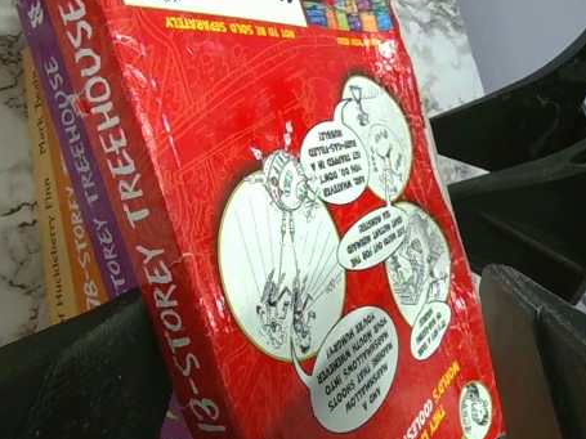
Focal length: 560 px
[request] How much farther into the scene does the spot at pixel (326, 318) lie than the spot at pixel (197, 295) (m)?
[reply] 0.029 m
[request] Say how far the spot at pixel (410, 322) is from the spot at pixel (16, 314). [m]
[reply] 0.140 m
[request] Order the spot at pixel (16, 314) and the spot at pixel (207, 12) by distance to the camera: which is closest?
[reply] the spot at pixel (207, 12)
